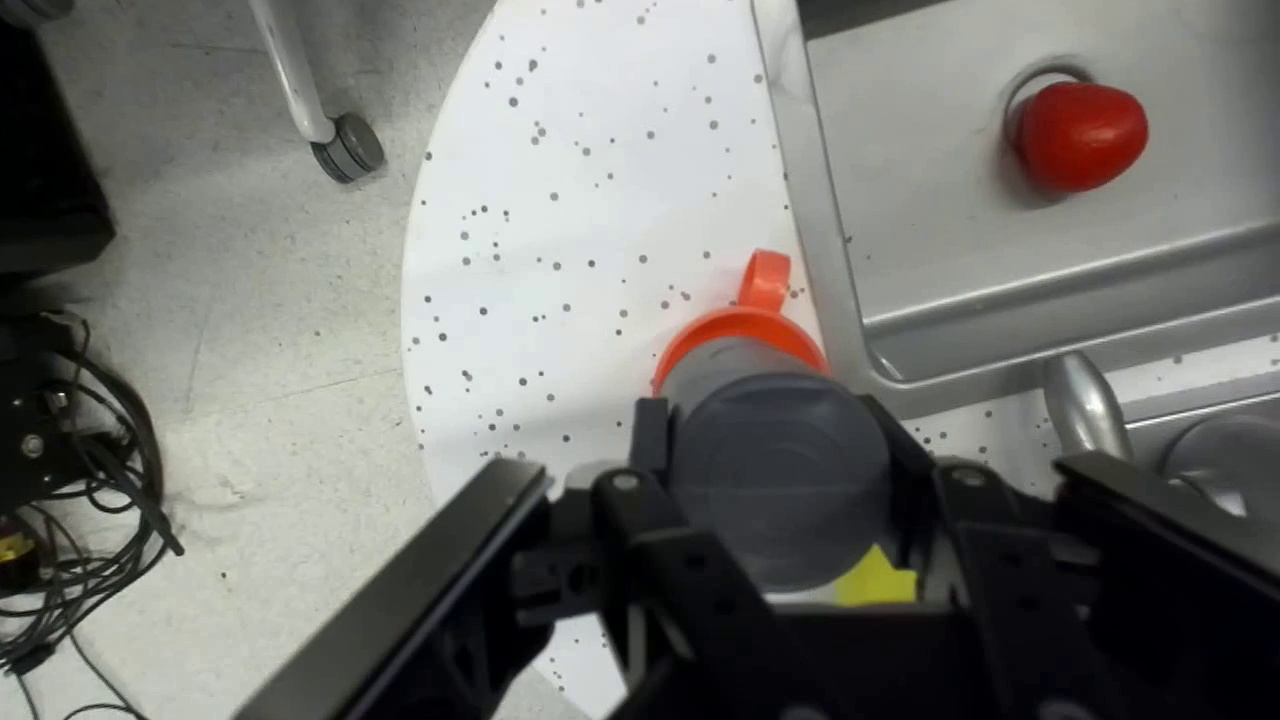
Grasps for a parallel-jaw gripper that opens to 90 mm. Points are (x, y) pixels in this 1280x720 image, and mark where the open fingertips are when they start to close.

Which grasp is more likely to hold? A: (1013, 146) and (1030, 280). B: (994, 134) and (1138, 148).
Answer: B

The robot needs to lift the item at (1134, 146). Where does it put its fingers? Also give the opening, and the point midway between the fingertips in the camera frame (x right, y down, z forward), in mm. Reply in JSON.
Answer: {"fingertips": [[1065, 57], [1067, 217]], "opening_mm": 65, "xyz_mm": [179, -93, 308]}

